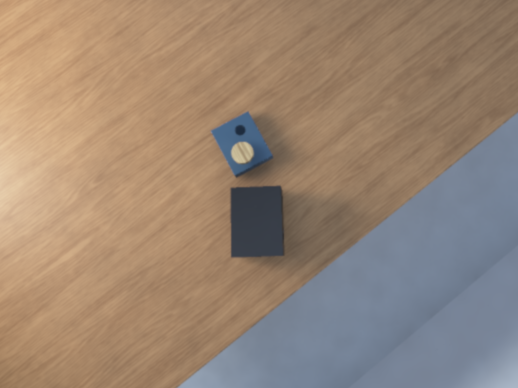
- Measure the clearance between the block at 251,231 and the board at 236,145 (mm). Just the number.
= 20
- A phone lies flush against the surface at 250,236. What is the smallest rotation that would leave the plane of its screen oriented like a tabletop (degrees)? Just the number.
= 0
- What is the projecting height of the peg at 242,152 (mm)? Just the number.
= 8
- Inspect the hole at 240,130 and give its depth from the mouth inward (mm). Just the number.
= 11
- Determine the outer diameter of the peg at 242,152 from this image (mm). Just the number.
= 28
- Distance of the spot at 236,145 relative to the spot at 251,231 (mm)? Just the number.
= 118
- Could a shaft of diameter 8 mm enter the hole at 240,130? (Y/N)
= Y.
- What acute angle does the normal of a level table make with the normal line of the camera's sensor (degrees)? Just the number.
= 10
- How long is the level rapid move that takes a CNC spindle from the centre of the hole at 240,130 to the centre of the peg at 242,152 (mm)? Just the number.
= 33
